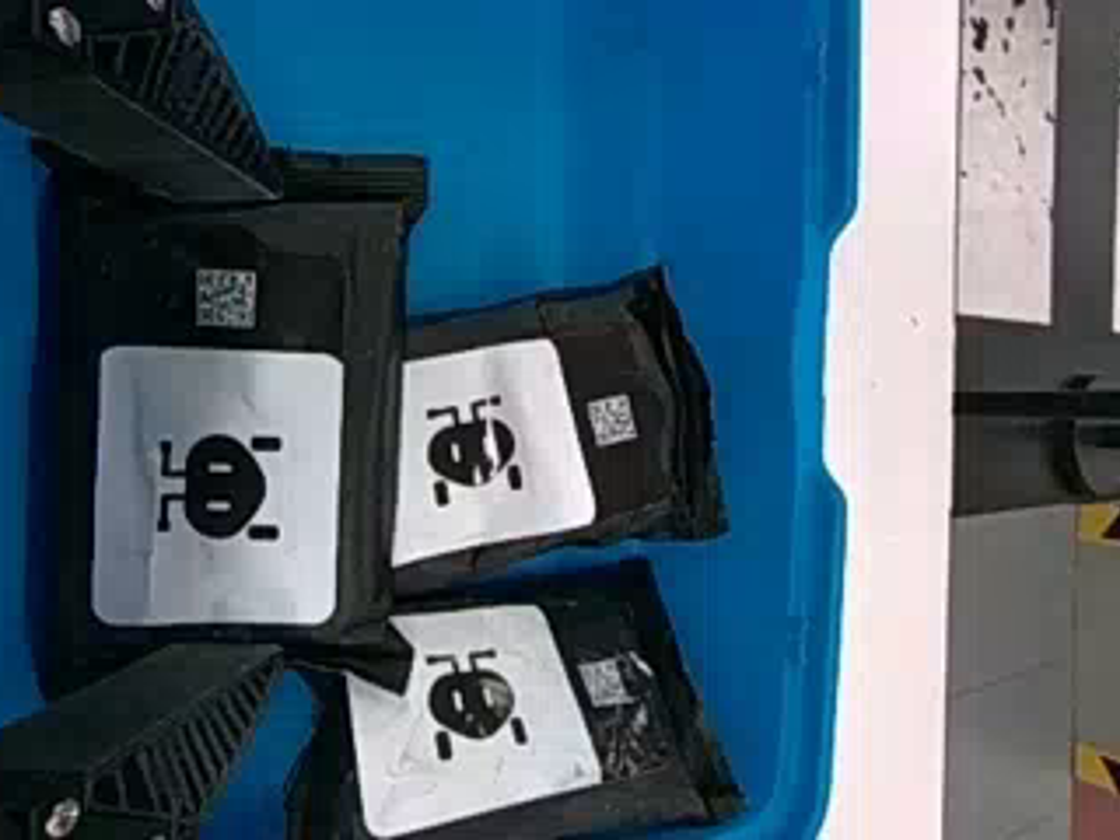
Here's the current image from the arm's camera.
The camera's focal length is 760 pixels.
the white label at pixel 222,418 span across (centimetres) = 5.5
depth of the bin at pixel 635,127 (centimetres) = 27.7
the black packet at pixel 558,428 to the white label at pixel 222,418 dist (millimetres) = 91
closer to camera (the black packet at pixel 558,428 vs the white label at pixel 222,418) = white label
